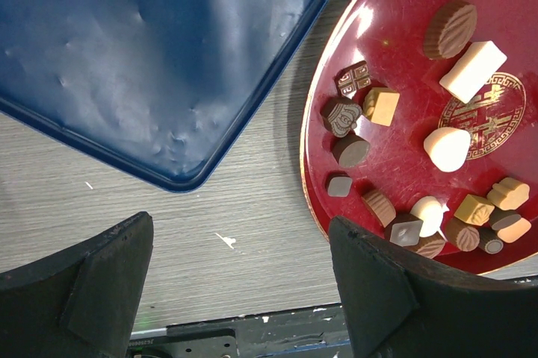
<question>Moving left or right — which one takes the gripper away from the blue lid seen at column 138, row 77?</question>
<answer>right</answer>
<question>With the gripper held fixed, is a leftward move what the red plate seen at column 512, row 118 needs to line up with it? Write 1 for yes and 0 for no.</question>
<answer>1</answer>
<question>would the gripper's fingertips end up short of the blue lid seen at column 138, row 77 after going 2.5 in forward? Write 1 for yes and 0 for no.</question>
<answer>1</answer>
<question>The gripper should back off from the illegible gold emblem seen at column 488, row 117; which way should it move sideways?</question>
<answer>left</answer>
